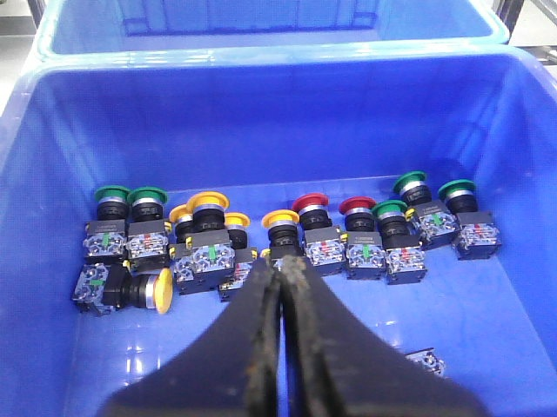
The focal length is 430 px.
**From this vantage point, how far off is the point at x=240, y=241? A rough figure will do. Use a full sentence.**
The distance from the camera to the point at x=240, y=241 is 398mm.

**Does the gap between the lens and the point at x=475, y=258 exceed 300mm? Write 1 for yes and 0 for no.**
1

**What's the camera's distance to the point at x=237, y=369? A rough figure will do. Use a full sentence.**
From the look of it, the point at x=237, y=369 is 62mm from the camera.

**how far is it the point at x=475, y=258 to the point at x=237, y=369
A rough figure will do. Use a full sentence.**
The real-world distance between the point at x=475, y=258 and the point at x=237, y=369 is approximately 415mm.

